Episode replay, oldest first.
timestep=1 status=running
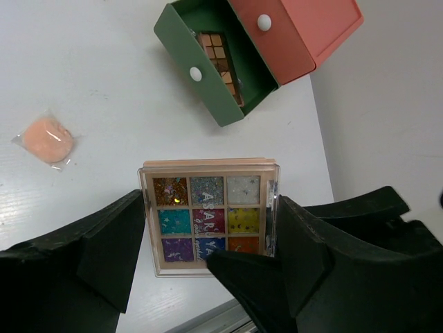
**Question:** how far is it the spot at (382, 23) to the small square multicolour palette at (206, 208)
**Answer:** approx. 71.4 cm

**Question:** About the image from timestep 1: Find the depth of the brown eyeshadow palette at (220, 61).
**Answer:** approx. 44.4 cm

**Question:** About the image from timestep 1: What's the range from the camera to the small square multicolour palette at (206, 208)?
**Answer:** approx. 14.5 cm

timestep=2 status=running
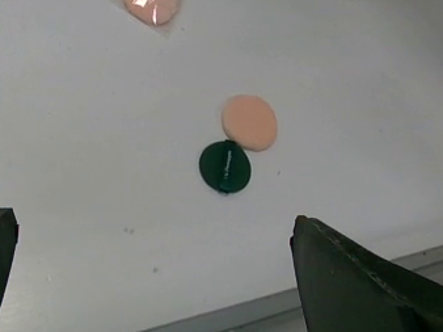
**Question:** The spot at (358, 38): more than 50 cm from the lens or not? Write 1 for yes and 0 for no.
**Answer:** 1

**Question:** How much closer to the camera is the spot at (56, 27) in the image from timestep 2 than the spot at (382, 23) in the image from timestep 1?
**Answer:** 15.0 cm

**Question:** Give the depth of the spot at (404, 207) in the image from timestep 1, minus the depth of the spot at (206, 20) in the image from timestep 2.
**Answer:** -38.0 cm

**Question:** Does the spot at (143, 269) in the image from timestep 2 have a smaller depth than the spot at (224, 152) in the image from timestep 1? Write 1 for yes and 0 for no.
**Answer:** 1

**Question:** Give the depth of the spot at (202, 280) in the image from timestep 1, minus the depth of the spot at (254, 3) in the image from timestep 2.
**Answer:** -10.7 cm

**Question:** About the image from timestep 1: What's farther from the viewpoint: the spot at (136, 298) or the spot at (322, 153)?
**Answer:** the spot at (322, 153)

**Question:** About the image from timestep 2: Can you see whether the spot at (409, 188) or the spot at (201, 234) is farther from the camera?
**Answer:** the spot at (409, 188)

